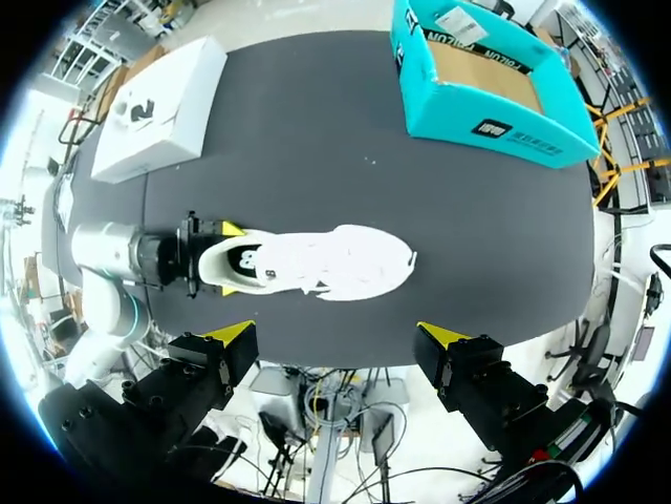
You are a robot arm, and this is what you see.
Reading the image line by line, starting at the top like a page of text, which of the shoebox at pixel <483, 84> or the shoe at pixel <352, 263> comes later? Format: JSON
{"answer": "the shoe"}
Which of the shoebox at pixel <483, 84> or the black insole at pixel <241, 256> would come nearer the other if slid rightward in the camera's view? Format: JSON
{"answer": "the black insole"}
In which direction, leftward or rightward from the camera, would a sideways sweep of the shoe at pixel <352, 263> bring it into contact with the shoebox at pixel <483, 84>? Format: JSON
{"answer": "rightward"}
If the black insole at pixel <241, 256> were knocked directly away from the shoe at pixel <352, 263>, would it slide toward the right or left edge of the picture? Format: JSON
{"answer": "left"}
